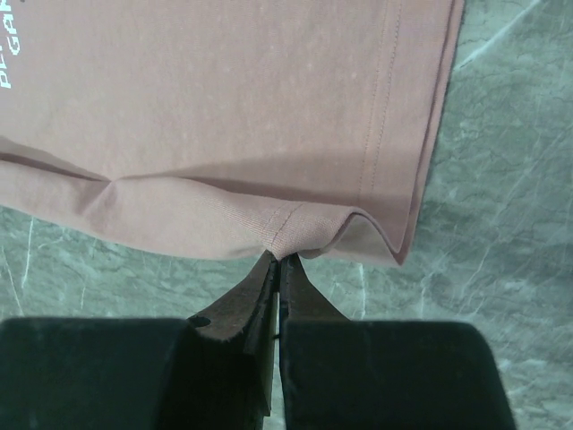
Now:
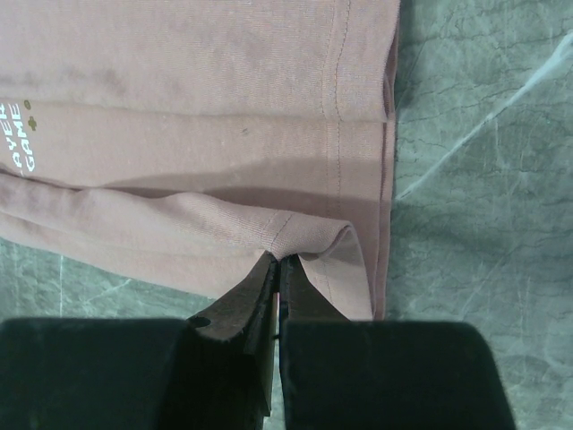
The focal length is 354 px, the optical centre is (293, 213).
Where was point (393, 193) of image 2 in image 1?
[452, 62]
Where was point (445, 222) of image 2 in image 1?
[505, 94]
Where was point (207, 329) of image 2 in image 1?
on the gripper
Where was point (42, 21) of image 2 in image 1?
out of view
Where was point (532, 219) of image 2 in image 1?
out of view
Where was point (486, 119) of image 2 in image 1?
out of view
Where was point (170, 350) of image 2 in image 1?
on the gripper
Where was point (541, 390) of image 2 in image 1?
out of view
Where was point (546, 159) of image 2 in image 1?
out of view
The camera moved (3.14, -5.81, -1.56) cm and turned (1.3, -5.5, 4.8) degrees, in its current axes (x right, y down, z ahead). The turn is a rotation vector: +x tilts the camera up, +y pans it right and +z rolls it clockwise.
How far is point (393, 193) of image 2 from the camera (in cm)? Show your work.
Same point in image 1: (452, 62)
Lens distortion: small
With the camera's turn undone = (452, 62) rotated by (-1.3, 5.5, -4.8) degrees = (479, 50)
Parallax in y = 50 - 193 = -143 px
Pixels from centre = 50 - 213 = -163 px
Depth = (focal length · move down - pixels from centre · move ahead) / parallax = (354 · (-5.81) - (-163) · (-1.56)) / (-143) = (-2056.74 - 254.28) / (-143) = -2311.02 / (-143) = 16.2 cm
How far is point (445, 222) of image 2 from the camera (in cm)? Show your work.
Same point in image 1: (505, 94)
Lens distortion: small
With the camera's turn undone = (505, 94) rotated by (-1.3, 5.5, -4.8) degrees = (541, 76)
Parallax in y = 76 - 222 = -146 px
Pixels from centre = 76 - 213 = -137 px
Depth = (focal length · move down - pixels from centre · move ahead) / parallax = (354 · (-5.81) - (-137) · (-1.56)) / (-146) = (-2056.74 - 213.72) / (-146) = -2270.46 / (-146) = 15.6 cm
